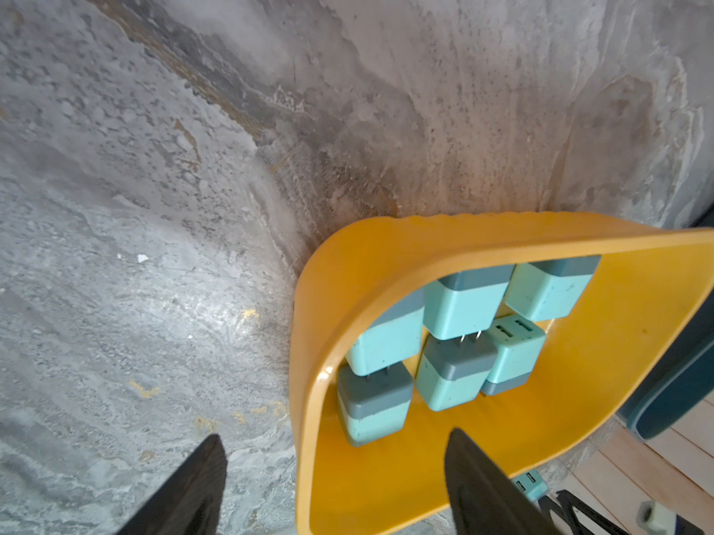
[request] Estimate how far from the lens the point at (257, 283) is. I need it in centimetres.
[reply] ~13.8 centimetres
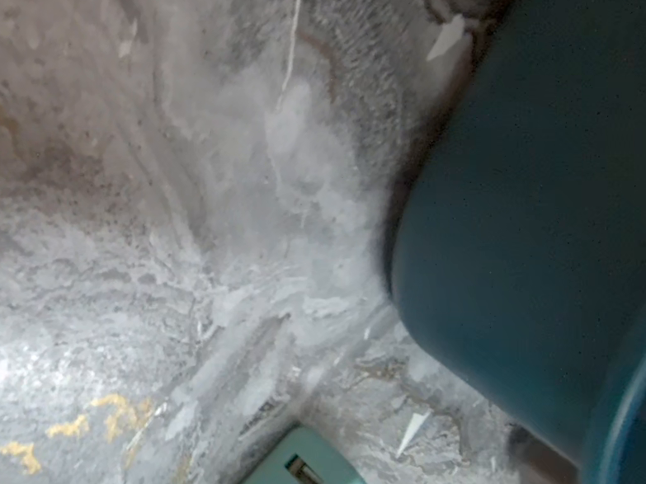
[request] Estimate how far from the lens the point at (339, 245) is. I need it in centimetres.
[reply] ~15.6 centimetres
